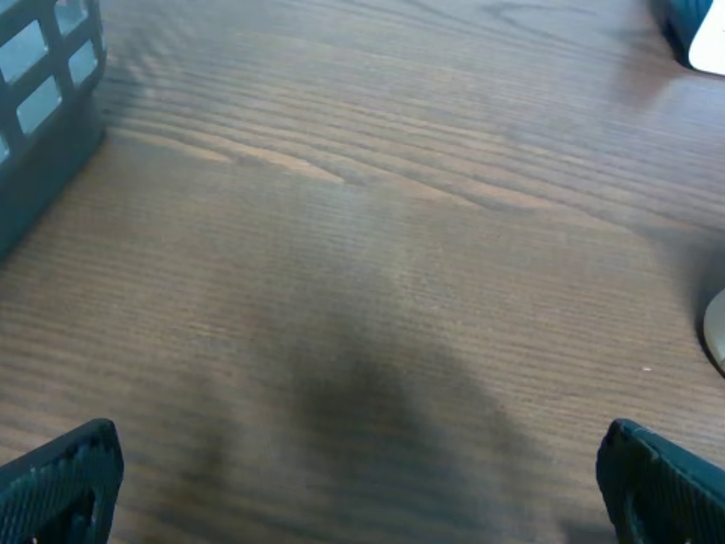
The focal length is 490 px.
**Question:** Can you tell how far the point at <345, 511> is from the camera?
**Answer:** about 16.2 centimetres

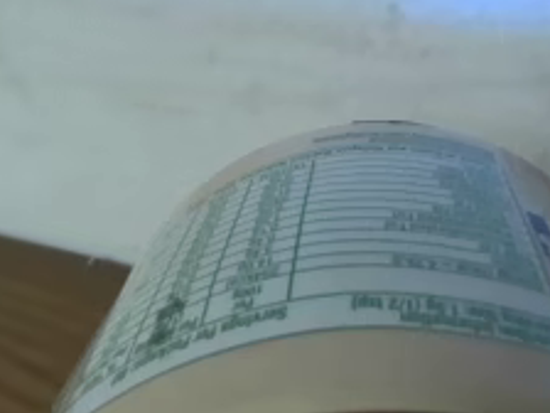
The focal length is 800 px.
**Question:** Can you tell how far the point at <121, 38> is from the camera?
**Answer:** about 23.1 centimetres

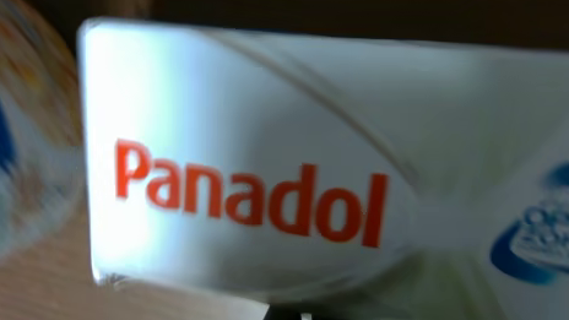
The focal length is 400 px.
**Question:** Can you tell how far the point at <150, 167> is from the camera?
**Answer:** about 7.5 centimetres

